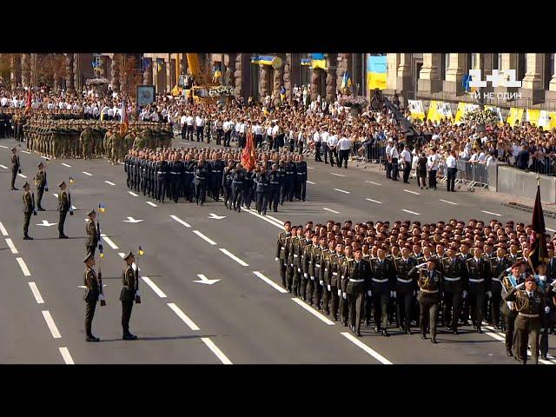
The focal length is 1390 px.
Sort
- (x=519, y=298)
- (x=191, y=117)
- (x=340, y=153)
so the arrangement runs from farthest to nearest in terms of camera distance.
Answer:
1. (x=191, y=117)
2. (x=340, y=153)
3. (x=519, y=298)

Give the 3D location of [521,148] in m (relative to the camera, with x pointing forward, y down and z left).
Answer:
(43.59, -1.87, -7.64)

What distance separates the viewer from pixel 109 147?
55469 mm

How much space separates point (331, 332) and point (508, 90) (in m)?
41.5

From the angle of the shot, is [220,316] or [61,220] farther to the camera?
[61,220]

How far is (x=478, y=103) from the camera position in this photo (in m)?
58.4

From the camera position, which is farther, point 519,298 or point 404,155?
point 404,155

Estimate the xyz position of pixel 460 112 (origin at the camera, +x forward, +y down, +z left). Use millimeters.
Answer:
(57250, -3951, -7527)

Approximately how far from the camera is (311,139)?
55.7 m

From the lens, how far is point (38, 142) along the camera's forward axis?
198ft

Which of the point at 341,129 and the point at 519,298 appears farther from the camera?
the point at 341,129

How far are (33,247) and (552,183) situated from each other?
51.3ft

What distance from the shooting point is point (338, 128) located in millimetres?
54031

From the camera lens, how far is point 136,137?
5356 centimetres

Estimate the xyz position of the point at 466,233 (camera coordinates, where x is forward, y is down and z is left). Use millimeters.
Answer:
(25391, 452, -3433)

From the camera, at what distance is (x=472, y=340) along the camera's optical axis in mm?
22969

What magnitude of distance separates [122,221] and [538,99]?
28198 millimetres

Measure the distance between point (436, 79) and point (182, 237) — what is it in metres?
37.8

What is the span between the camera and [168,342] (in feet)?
74.6

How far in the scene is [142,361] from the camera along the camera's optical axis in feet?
69.6

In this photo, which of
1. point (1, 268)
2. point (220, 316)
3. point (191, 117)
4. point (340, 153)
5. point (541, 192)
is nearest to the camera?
point (220, 316)

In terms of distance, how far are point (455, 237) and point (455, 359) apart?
3.95m

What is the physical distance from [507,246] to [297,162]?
18646mm
